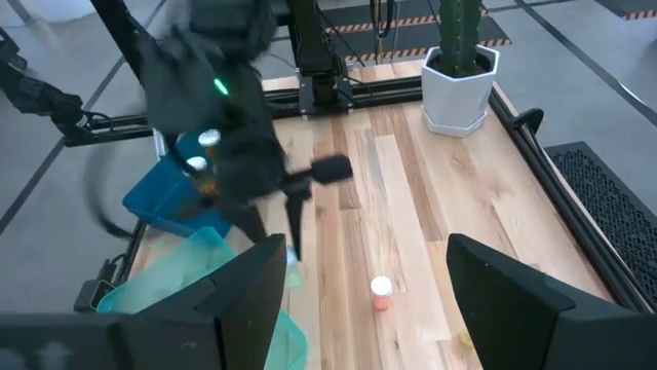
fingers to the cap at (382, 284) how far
~353 millimetres
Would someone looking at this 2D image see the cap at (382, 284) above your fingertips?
no
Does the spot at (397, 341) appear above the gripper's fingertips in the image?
no
